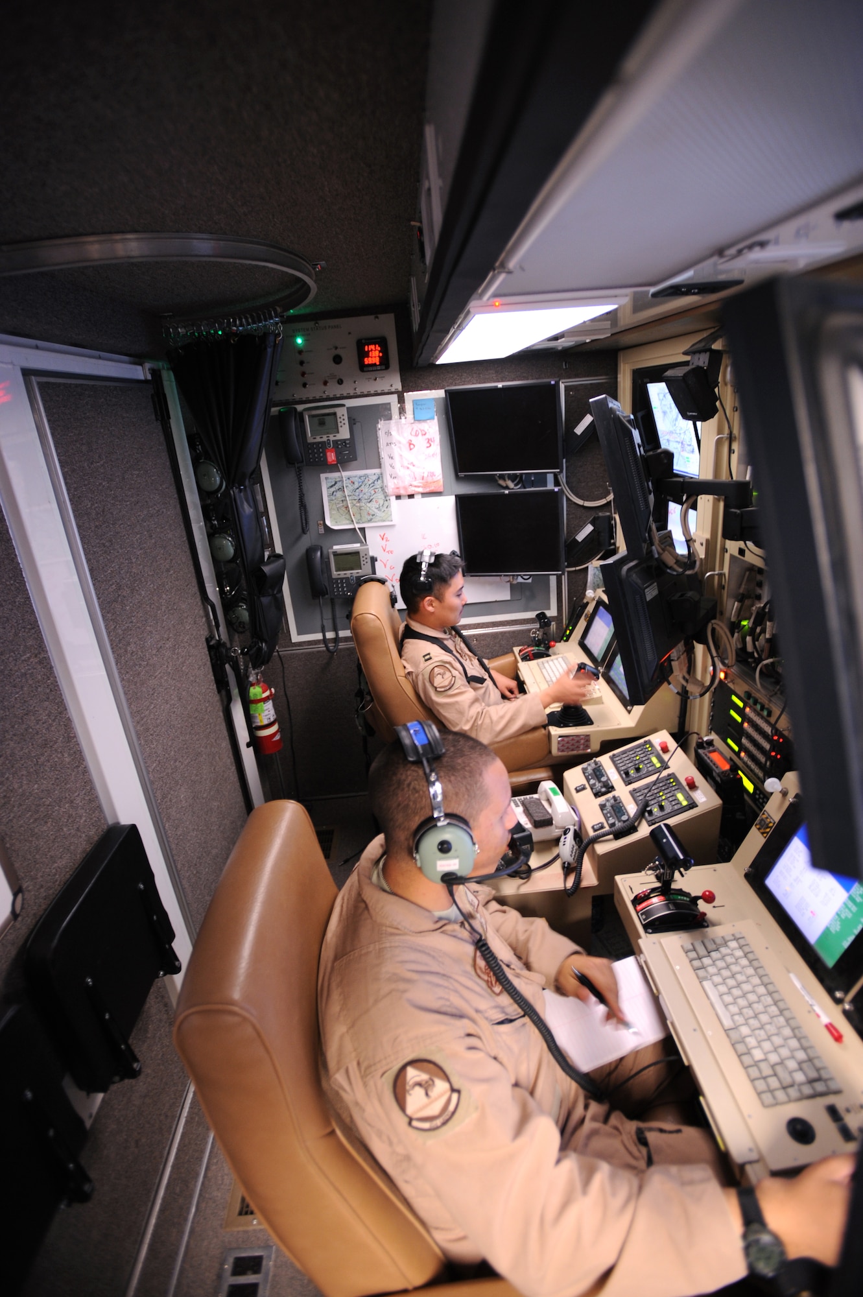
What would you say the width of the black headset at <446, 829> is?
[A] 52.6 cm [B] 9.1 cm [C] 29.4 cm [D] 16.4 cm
D
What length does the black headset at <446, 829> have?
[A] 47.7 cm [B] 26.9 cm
B
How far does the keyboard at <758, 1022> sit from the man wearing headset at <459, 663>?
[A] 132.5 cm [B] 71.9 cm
A
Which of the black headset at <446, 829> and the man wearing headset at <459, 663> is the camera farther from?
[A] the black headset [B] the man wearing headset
B
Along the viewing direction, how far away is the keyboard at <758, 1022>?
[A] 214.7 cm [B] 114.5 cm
B
